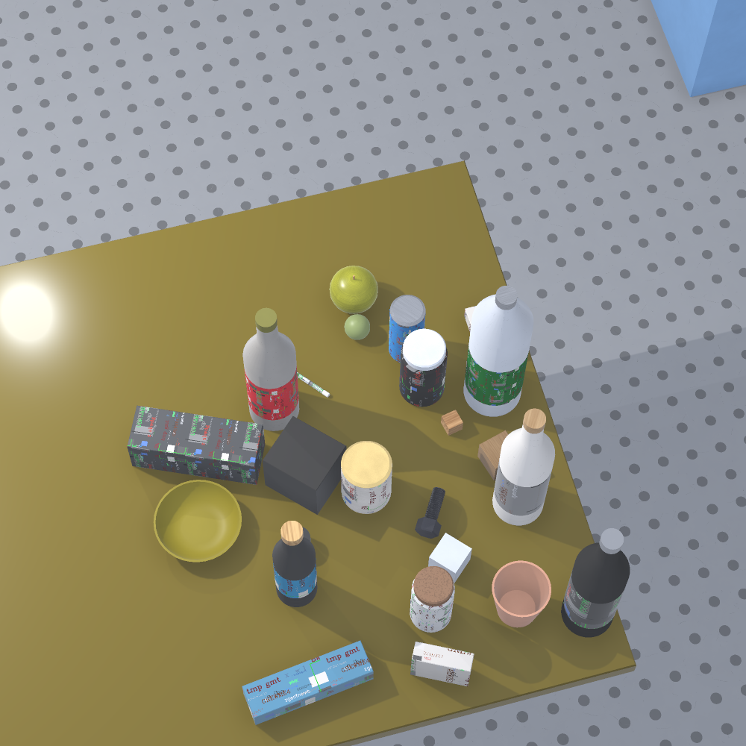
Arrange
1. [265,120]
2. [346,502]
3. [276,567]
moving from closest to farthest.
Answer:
[276,567]
[346,502]
[265,120]

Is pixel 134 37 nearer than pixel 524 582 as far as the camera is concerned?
No

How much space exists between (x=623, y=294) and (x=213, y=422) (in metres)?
1.163

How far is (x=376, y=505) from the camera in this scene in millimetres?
2804

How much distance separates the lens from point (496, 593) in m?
2.727

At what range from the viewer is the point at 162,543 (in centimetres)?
277.6

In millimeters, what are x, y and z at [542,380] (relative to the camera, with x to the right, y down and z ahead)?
(321, 15, 3616)

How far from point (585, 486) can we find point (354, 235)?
77.3 cm

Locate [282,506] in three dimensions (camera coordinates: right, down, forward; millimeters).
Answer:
(-135, 199, 2835)

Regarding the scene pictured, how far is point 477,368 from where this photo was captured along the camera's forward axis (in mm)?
2778

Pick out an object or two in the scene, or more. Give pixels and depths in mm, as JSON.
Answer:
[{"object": "bottle", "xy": [295, 566], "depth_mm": 2630}, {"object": "box", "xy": [442, 663], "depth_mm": 2658}]

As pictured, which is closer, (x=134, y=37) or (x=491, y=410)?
(x=491, y=410)

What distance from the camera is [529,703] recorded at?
334.6 cm

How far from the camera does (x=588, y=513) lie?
3.501 meters

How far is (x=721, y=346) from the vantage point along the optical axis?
11.978ft

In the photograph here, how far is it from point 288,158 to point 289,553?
139.4 cm

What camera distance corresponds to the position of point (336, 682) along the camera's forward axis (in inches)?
105.54

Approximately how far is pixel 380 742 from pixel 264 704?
69.1 cm
